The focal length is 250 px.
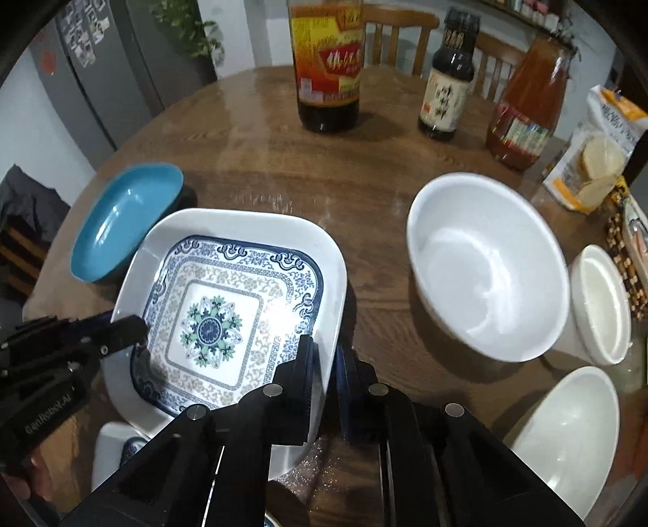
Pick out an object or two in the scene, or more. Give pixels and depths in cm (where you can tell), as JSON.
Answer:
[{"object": "fridge", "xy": [93, 73]}, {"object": "big white bowl", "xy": [486, 264], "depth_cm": 15.3}, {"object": "snack bag", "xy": [599, 154]}]

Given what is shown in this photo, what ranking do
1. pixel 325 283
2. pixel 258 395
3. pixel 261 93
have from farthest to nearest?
pixel 261 93
pixel 325 283
pixel 258 395

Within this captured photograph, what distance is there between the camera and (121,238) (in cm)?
18.0

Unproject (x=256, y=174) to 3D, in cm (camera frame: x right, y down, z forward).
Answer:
(-5.8, -9.2, 20.4)

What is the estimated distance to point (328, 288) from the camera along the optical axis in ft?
0.469

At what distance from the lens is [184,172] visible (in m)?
0.215

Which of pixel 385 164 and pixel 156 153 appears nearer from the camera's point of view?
pixel 385 164

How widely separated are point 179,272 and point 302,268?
0.088 metres

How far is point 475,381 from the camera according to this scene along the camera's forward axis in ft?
0.415

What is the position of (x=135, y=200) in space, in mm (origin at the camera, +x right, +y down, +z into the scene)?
(-190, -79, 195)

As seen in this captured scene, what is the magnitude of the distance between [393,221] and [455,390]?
12.6 cm

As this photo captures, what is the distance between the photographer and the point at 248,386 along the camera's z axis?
12.7 centimetres

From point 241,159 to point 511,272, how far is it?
0.253 metres

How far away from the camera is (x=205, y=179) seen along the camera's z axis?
206 mm

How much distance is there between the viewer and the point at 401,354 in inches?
5.42

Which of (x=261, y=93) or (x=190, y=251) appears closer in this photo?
(x=190, y=251)

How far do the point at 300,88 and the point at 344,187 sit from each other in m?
0.110

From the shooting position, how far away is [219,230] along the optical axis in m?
0.161
